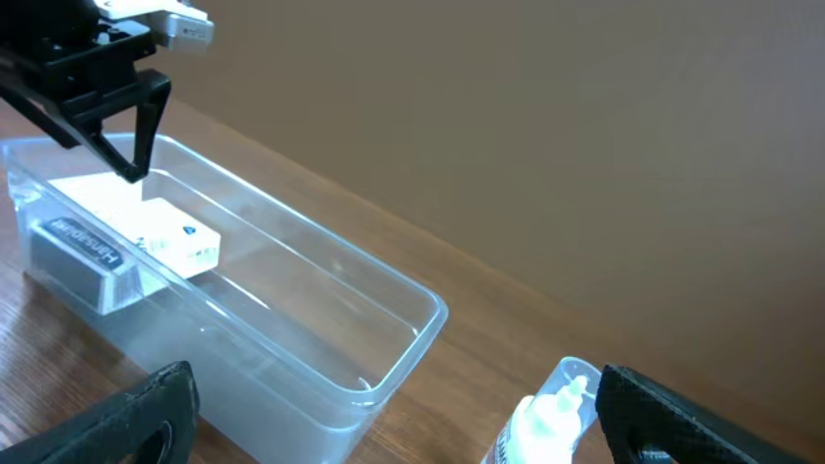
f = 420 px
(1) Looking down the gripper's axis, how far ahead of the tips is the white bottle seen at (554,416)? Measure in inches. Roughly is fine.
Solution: 3 in.
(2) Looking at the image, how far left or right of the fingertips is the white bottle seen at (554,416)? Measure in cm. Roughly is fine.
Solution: Right: 8 cm.
